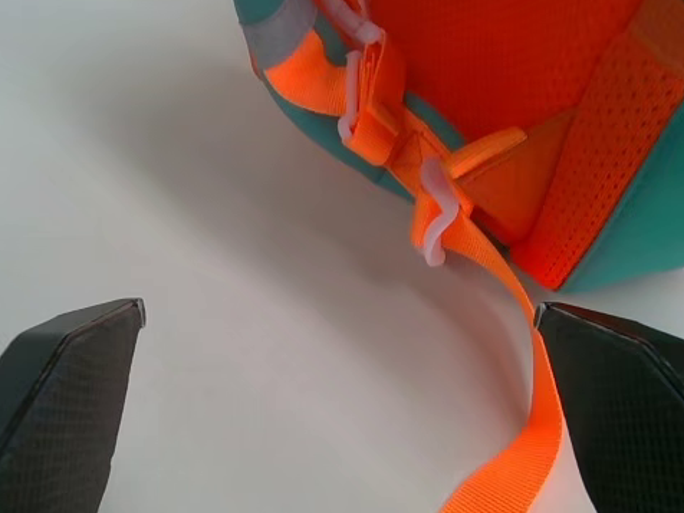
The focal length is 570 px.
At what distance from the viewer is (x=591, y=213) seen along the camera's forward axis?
153mm

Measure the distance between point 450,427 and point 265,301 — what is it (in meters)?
0.075

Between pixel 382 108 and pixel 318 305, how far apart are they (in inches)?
2.69

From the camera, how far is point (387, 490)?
15.4 cm

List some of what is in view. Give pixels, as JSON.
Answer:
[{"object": "backpack", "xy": [532, 72]}]

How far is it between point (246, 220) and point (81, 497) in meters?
0.154

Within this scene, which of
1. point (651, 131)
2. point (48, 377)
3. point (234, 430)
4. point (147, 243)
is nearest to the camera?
point (48, 377)

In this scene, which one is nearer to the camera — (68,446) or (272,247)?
(68,446)

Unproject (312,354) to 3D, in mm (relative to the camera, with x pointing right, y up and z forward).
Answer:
(-10, -32, 182)

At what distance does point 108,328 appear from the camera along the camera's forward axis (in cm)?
8.4

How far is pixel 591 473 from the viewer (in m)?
0.083

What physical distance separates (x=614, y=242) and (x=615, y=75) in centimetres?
4.9

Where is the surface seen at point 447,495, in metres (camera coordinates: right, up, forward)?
(0.029, -0.065, 0.152)

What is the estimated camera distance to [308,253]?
207mm

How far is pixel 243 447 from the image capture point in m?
0.163

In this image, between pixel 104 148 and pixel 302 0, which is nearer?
pixel 302 0

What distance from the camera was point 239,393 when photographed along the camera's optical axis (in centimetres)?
17.5

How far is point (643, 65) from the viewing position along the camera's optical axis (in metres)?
0.119
